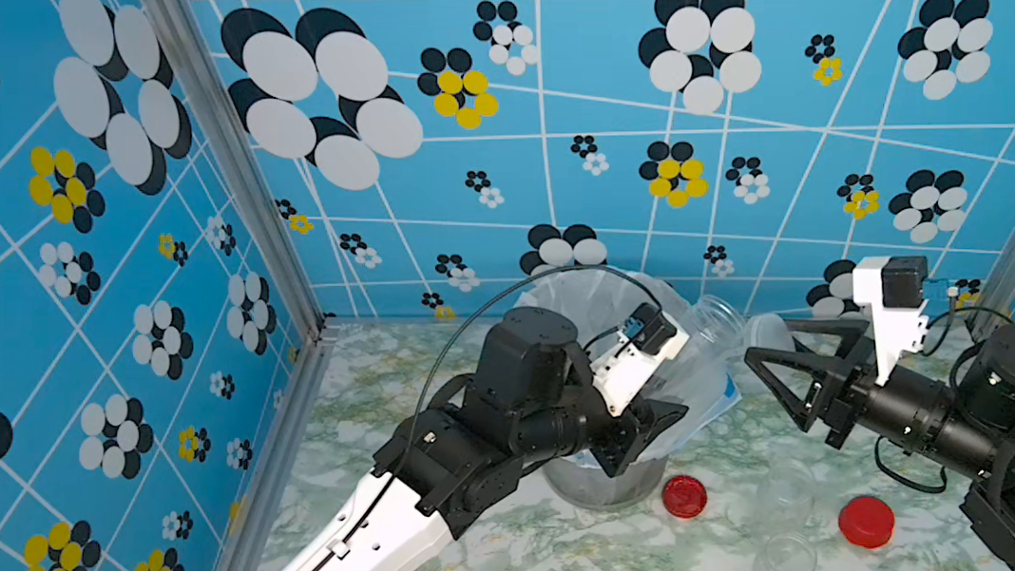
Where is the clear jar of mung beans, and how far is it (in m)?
(791, 511), 1.009 m
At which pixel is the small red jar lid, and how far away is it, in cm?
(684, 497), 101.1 cm
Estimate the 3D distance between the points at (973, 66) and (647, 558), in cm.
78.3
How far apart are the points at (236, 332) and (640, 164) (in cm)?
65.2
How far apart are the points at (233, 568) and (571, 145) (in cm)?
77.2
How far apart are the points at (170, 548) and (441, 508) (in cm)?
62.4
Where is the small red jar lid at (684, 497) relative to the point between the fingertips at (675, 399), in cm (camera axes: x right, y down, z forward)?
4.9, 14.9, 33.6
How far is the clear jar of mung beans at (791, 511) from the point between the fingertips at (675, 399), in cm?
42.5
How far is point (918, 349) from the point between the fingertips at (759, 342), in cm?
12.8
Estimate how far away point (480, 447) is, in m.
0.495
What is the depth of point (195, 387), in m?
0.937
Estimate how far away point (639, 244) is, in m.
1.151
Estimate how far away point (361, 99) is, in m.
0.959
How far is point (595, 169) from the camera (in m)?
1.051
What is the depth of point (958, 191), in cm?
106.6
